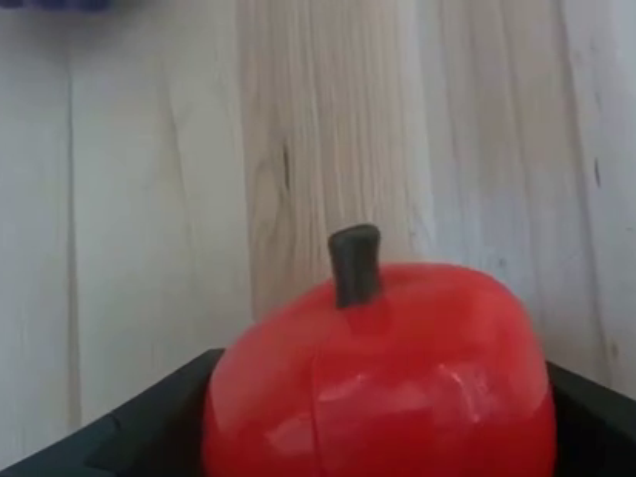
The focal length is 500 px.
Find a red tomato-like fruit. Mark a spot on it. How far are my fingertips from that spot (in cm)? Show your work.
Where the fingertips would meet: at (361, 365), depth ≈ 10.9 cm
Red tomato-like fruit: at (378, 448), depth ≈ 6.1 cm
Ahead = object depth - fingertip depth = 6.1 - 10.9 = -4.8 cm
Right of the fingertips ≈ -0.3 cm
Down from the fingertips ≈ 0.2 cm
Distance = sqrt(ahead^2 + right^2 + down^2) = sqrt((-4.8)^2 + (-0.3)^2 + 0.2^2) = 4.8 cm
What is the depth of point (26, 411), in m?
0.122
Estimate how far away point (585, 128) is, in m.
0.113
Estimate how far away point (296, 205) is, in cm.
11.9
